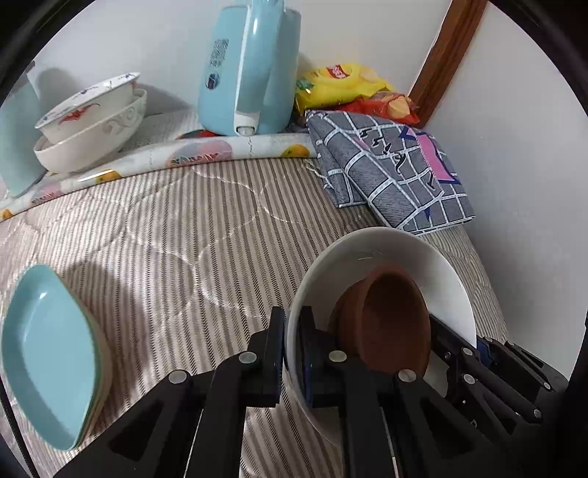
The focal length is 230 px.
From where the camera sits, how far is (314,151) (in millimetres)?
277

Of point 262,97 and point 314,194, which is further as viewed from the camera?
point 314,194

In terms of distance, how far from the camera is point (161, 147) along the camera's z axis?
0.718 feet

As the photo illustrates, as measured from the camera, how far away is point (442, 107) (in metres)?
0.372

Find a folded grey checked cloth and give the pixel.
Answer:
(390, 168)

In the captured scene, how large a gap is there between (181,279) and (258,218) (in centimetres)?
9.7

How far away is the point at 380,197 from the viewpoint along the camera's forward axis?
0.211 m

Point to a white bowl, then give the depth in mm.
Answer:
[404,253], 130 mm

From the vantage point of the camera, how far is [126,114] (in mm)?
180

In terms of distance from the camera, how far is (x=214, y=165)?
0.252 m

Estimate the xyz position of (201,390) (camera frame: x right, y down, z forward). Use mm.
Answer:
(-31, 47, 64)

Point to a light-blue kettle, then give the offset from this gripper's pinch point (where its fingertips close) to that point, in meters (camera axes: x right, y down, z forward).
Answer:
(250, 70), offset (-0.038, -0.212, 0.029)

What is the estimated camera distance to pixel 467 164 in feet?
1.197

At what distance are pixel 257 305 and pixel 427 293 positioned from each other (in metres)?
0.132

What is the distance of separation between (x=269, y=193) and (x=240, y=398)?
0.219 meters

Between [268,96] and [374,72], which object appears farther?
[374,72]

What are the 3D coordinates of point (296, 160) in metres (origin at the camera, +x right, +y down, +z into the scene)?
(0.008, -0.128, 0.287)

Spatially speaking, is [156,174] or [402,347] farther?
[156,174]

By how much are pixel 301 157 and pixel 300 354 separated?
27.1 centimetres

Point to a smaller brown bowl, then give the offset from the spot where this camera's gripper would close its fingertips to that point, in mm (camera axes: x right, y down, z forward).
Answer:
(390, 320), offset (61, 4, -6)

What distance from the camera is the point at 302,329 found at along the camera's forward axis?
0.299 ft
